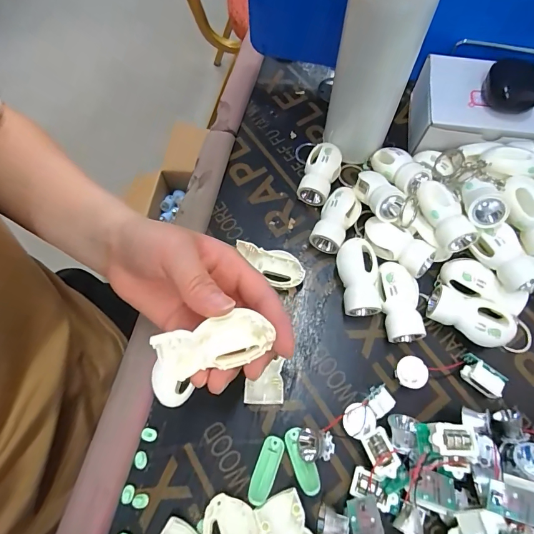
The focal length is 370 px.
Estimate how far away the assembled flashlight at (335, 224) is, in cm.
34.7
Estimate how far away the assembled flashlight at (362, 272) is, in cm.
32.2
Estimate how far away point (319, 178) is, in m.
0.350
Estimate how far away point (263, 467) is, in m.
0.256
